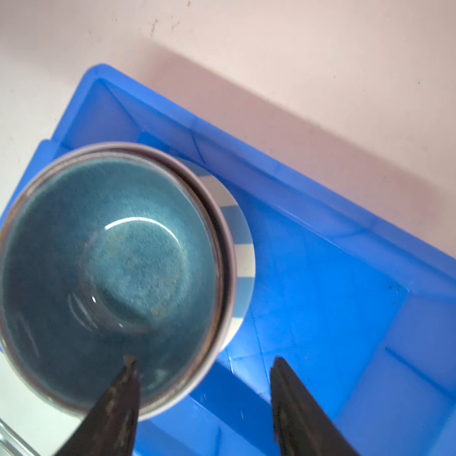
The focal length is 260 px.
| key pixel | no key in this image |
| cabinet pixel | no cabinet visible |
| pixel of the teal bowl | (108,257) |
